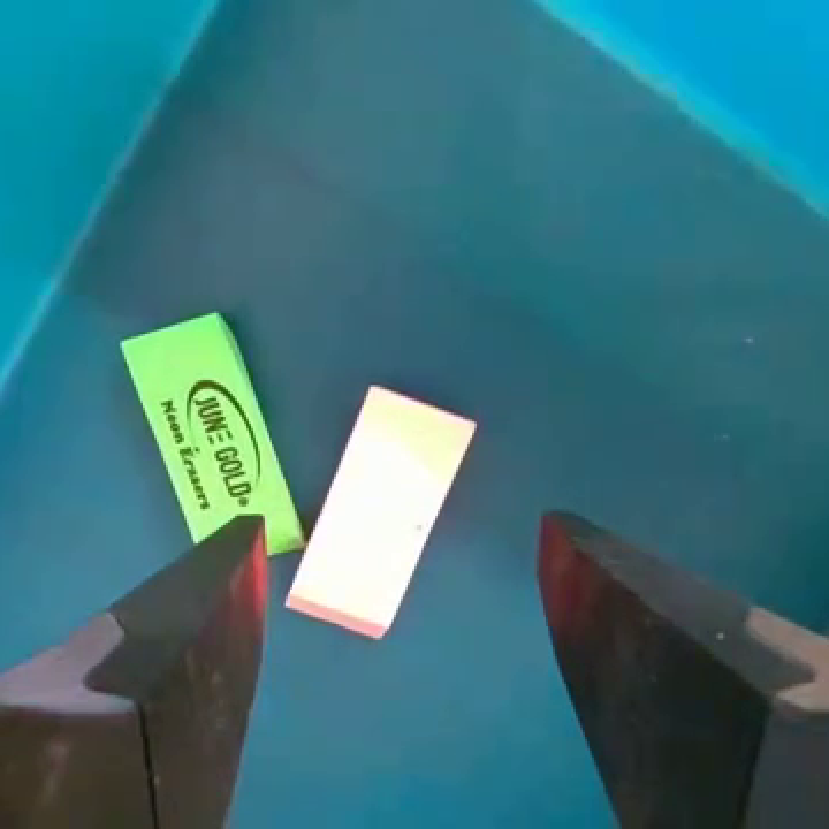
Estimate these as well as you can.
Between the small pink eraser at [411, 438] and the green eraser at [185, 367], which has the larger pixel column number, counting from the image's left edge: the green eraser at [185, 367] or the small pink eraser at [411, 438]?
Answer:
the small pink eraser
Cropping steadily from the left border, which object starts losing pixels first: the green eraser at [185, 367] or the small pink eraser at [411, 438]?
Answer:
the green eraser
